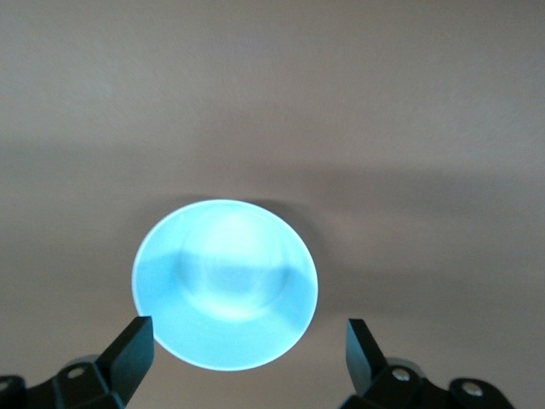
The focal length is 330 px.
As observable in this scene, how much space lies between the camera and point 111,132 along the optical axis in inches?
9.24

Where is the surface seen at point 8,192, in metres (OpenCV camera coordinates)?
(-0.200, -0.010, 0.245)

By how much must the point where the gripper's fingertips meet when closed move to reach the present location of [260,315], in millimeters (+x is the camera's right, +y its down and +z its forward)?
(0, 25, 91)

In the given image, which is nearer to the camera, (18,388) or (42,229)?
(18,388)

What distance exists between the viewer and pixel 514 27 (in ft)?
0.707

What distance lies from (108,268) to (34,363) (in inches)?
4.42

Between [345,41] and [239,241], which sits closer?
[345,41]

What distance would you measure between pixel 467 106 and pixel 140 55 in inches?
8.98

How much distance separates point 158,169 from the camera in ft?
0.786

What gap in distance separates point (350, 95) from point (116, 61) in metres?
0.163

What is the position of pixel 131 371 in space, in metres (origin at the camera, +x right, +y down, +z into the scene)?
(-0.056, 0.064, 0.127)

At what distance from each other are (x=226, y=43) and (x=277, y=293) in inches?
7.20

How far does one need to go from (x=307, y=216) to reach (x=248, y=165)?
0.057 m

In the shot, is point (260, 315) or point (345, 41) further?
point (260, 315)

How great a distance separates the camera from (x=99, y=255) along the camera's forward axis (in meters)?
0.254

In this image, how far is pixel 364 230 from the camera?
246 millimetres

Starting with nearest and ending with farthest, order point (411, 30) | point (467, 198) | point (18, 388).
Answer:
1. point (18, 388)
2. point (411, 30)
3. point (467, 198)

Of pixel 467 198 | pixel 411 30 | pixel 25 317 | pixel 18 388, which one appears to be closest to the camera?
pixel 18 388

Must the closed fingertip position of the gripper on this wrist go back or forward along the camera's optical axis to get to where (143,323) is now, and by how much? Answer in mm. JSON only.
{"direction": "back", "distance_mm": 24}

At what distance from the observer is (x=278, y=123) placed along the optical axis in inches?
9.10

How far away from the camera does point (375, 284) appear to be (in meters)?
0.255

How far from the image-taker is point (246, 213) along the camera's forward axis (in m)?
0.238

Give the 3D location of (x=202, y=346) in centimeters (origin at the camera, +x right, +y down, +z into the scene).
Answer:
(-5.2, 10.1, 23.6)

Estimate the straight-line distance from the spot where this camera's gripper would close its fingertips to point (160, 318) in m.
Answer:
0.094

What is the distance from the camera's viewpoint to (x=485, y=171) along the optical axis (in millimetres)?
235

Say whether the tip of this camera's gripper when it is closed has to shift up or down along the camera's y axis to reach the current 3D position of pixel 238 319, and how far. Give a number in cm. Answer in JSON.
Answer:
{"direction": "down", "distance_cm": 3.0}

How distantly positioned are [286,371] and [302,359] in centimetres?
1.8
